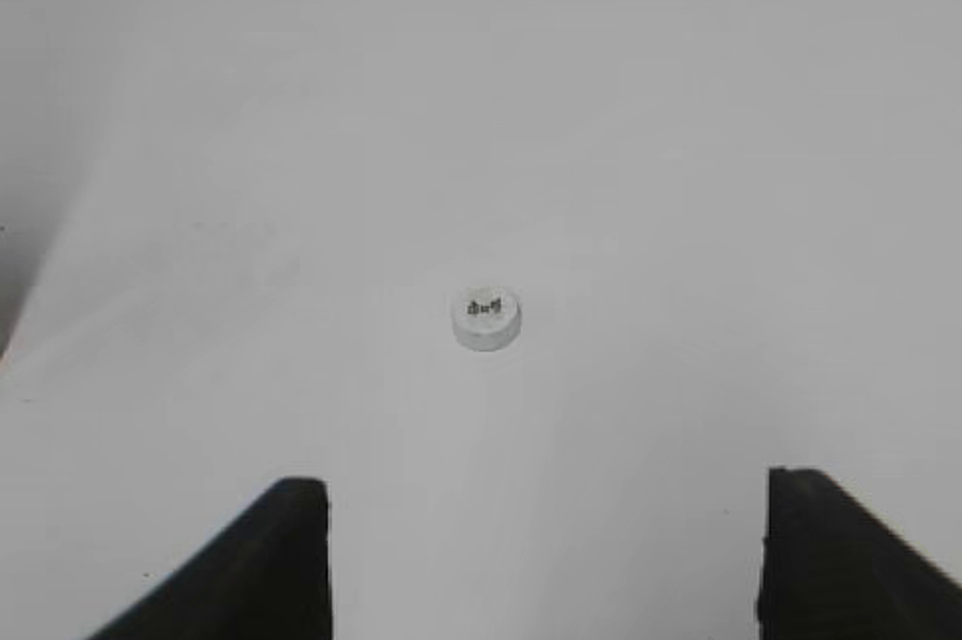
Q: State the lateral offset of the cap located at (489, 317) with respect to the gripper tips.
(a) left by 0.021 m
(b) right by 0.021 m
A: a
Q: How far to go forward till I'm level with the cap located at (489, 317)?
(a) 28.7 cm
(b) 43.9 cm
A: a
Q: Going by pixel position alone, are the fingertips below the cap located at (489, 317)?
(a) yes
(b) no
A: a
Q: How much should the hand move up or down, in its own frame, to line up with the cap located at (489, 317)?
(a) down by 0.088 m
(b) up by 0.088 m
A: a
